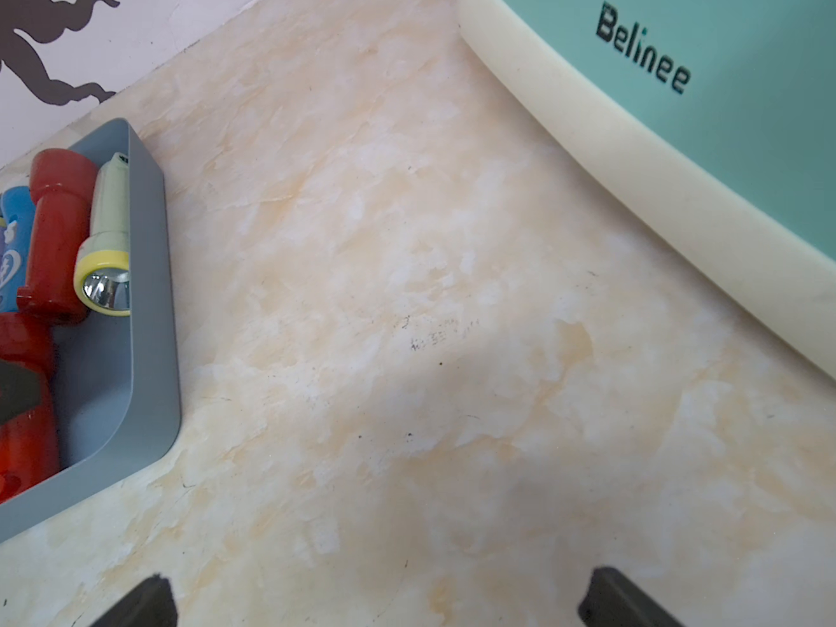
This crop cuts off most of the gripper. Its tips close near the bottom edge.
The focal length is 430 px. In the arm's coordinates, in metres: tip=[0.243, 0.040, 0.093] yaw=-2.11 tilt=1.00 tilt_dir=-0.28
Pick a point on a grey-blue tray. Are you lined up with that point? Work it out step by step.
Grey-blue tray: at (118, 375)
Where the gripper would land, going straight down: (465, 604)
Gap right in the image ≈ -0.217 m
Gap up in the image ≈ 0.121 m
Image right, in the arm's axes = (cos(yaw), sin(yaw)) = (cos(-2.11), sin(-2.11)) = (-0.513, -0.858)
Image up, in the arm's axes = (-sin(yaw), cos(yaw)) = (0.858, -0.513)
Move = gap right * image right + gap up * image up = -0.217 * (-0.513, -0.858) + 0.121 * (0.858, -0.513) = (0.215, 0.124) m
New position = tip + move = (0.243, 0.040) + (0.215, 0.124) = (0.458, 0.164) m
Distance to move = sqrt(0.215^2 + 0.124^2) = 0.248 m
Lined up (within 0.02 m)? 0.248 >= 0.02, so no
